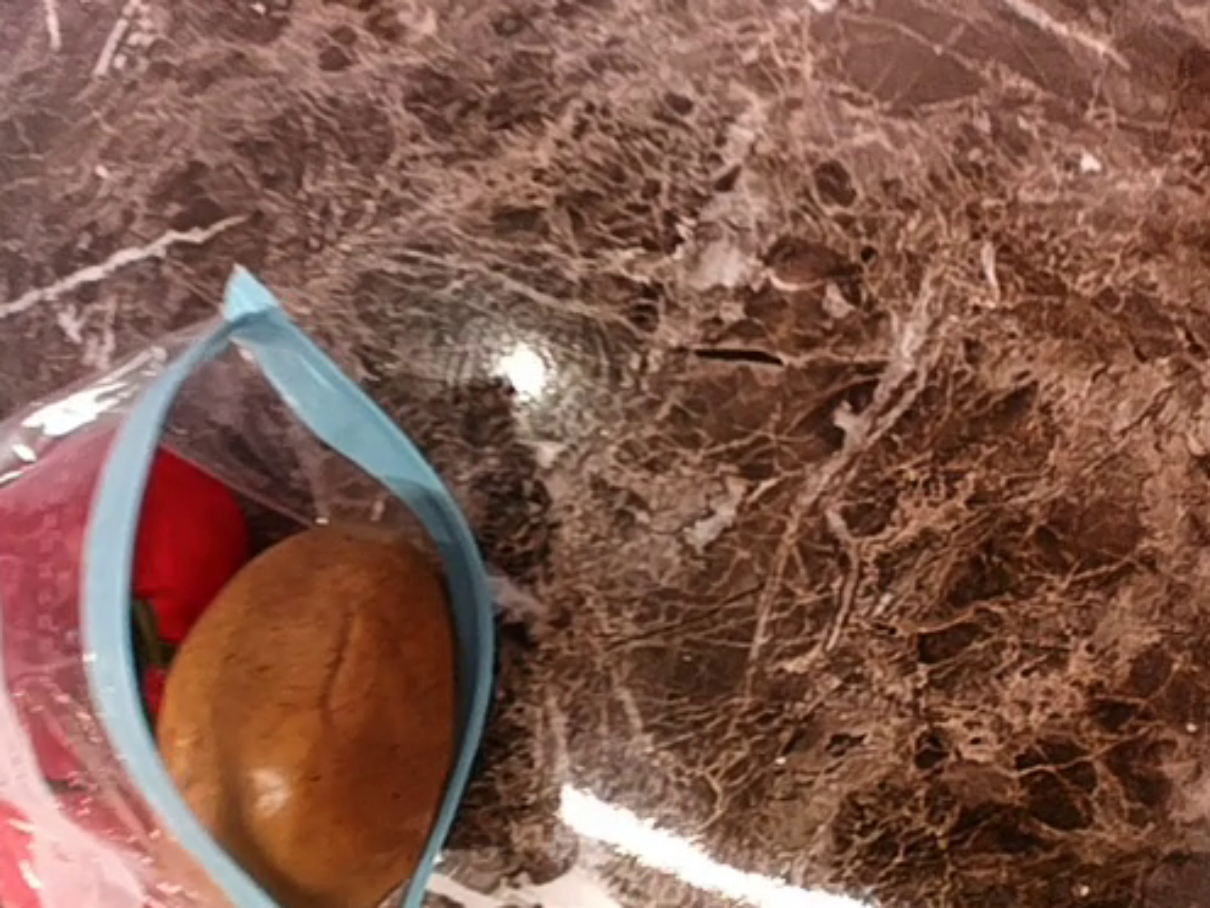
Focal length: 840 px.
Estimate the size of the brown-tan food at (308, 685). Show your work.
Real span ~ 5.4 cm
Edges: (219, 596), (435, 812)
Apparent span = sqrt((435 - 219)**2 + (812 - 596)**2) = 305 px
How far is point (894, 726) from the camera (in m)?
0.141
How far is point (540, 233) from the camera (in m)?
0.173
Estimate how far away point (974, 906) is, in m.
0.133
